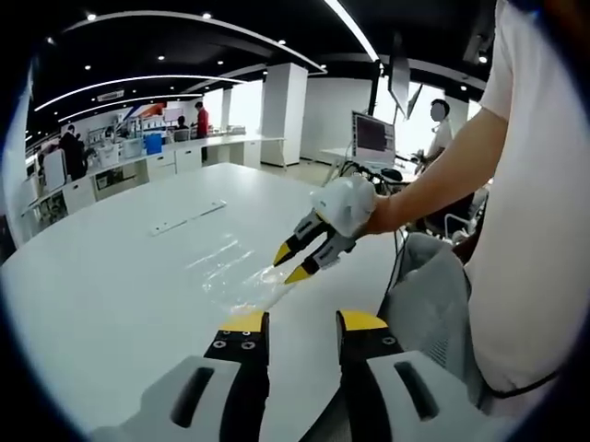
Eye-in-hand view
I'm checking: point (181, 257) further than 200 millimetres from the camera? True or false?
True
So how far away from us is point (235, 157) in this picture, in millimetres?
3245 millimetres
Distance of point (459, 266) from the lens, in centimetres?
23.0 centimetres
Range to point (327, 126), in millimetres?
4482 millimetres
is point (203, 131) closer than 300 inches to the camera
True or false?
True
